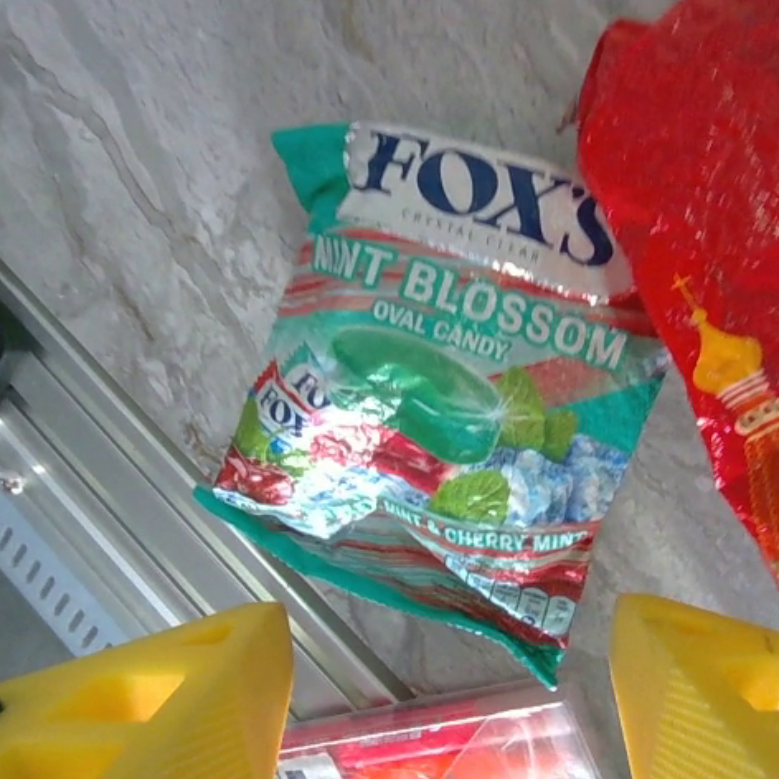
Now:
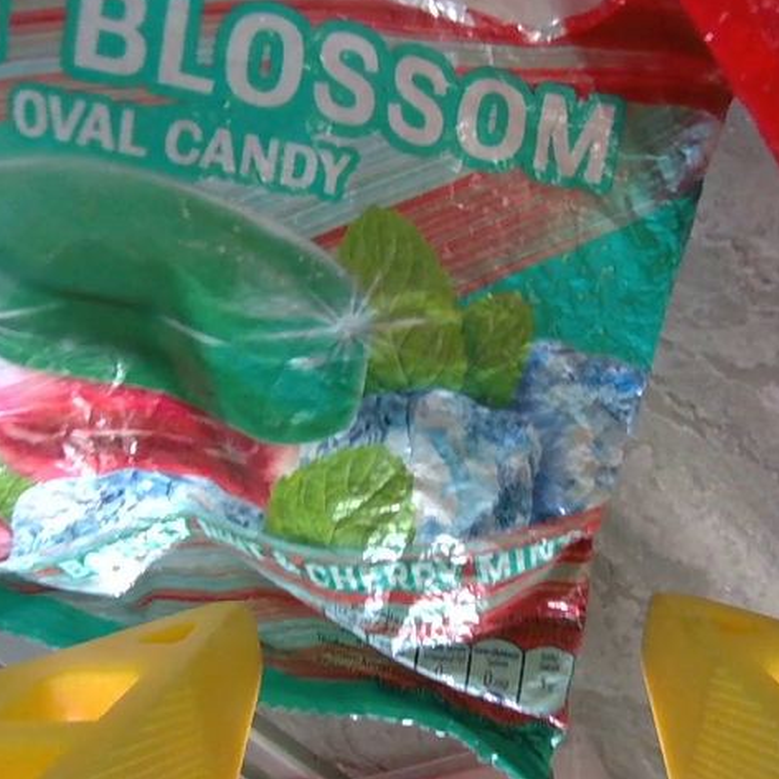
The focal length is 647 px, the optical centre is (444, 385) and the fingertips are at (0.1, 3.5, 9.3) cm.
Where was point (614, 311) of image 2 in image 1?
[615, 425]
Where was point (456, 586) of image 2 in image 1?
[520, 550]
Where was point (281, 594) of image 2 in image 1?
[418, 551]
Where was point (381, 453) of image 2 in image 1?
[498, 475]
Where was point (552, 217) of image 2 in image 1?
[591, 380]
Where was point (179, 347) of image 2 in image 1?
[416, 413]
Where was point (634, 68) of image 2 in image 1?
[637, 320]
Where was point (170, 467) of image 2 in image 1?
[384, 469]
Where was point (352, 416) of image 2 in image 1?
[488, 455]
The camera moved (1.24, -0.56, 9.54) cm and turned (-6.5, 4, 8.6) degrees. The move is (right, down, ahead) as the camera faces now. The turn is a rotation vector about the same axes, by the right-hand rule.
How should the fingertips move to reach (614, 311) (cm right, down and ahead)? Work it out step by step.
Same point in image 1: (615, 425)
Lens distortion: small
Corrected for the turn = (615, 425) rotated by (6.5, -4, -8.6) degrees = (566, 329)
Parallax in x = 566 - 614 = -48 px
Pixels from centre = 566 - 444 = 122 px
Depth = (focal length * move right - pixels from centre * move ahead) / parallax = (647 * 1.24 - 122 * 9.54) / (-48) = (802.28 - 1163.88) / (-48) = -361.6 / (-48) = 7.5 cm
Right of the camera = (x - centre x) * depth / focal length = (614 - 444) * 7.5 / 647 = 2.0 cm
Down from the camera = (y - centre y) * depth / focal length = (311 - 385) * 7.5 / 647 = -0.9 cm
Offset = (right, down, depth) - fingertips = (2.0, -0.9, 7.5) - (0.1, 3.5, 9.3) = (1.9, -4.4, -1.8) cm
Between the fingers? no
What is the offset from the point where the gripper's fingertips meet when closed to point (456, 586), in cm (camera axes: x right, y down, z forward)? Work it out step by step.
Same point in image 1: (520, 550)
Lens distortion: small
Corrected for the turn = (520, 550) rotated by (6.5, -4, -8.6) degrees = (491, 464)
Parallax in y = 464 - 586 = -122 px
Pixels from centre = 464 - 385 = 79 px
Depth = (focal length * move down - pixels from centre * move ahead) / parallax = (647 * (-0.56) - 79 * 9.54) / (-122) = (-362.32 - 753.66) / (-122) = -1115.98 / (-122) = 9.1 cm
Right of the camera = (x - centre x) * depth / focal length = (456 - 444) * 9.1 / 647 = 0.2 cm
Down from the camera = (y - centre y) * depth / focal length = (586 - 385) * 9.1 / 647 = 2.8 cm
Offset = (right, down, depth) - fingertips = (0.2, 2.8, 9.1) - (0.1, 3.5, 9.3) = (0.1, -0.7, -0.2) cm
Between the fingers? yes
